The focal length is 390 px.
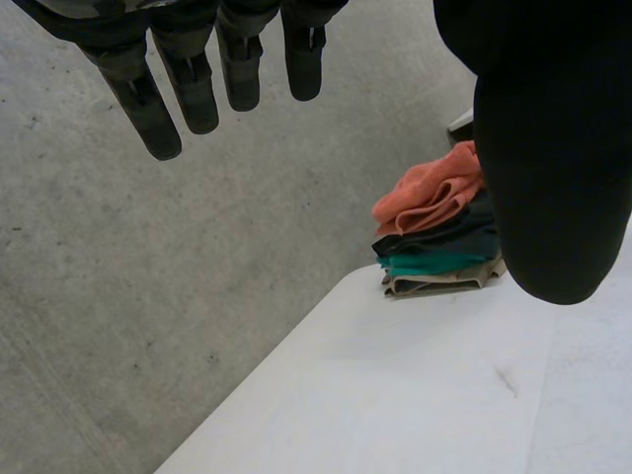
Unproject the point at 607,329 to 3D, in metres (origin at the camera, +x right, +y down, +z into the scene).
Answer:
(0.290, 0.089, 0.384)

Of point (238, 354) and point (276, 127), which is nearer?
point (238, 354)

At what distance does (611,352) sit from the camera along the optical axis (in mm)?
357

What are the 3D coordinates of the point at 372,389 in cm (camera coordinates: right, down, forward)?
(7.2, 19.2, 49.6)

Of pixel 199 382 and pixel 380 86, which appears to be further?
pixel 380 86

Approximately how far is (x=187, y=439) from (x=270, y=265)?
0.373 meters

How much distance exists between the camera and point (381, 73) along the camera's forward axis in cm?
141.6

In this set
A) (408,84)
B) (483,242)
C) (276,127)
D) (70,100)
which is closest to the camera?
(483,242)

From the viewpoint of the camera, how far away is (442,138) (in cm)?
164.3

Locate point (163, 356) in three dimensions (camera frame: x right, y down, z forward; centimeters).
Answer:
(-26.4, 20.1, 66.4)

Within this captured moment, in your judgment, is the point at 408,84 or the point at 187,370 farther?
the point at 408,84

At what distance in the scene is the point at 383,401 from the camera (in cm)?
46.4

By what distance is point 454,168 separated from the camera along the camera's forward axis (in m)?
0.554

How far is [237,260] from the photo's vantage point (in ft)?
2.665

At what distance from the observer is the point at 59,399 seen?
55.3 cm

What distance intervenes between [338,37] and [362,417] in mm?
1210

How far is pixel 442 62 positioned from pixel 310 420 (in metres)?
1.837

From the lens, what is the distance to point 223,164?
2.780 feet

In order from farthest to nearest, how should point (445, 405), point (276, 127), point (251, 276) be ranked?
point (276, 127) → point (251, 276) → point (445, 405)

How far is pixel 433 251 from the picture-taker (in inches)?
23.84

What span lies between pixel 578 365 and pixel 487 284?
22.6 cm

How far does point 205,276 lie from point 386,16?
137.1cm

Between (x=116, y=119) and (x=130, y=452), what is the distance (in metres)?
0.568
